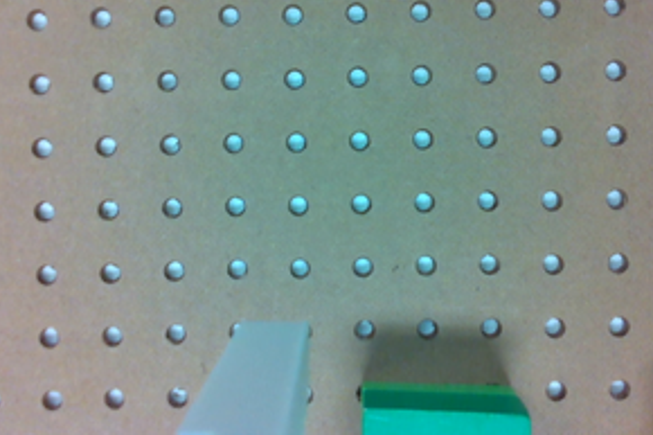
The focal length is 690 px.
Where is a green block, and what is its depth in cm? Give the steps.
Location: (437, 409)
Edge pixels: (363, 407), (525, 407)
Size in the image = 525 - 363 = 162 px
Real size ≈ 5.9 cm
Distance = focal length · real size / size in the image = 690 · 5.9 / 162 = 25.1 cm
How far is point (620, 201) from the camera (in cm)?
27.4
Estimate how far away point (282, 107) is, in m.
0.274
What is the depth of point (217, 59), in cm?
27.4
